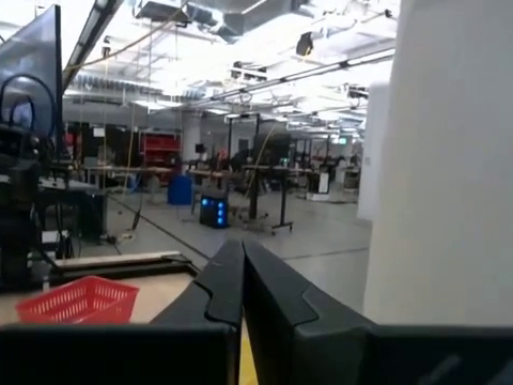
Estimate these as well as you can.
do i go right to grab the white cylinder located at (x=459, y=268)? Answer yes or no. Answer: yes
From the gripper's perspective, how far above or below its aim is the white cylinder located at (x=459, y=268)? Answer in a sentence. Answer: Offset is 3.3 cm down.
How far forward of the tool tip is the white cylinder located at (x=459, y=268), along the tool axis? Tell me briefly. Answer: 4.3 cm in the pointing direction.
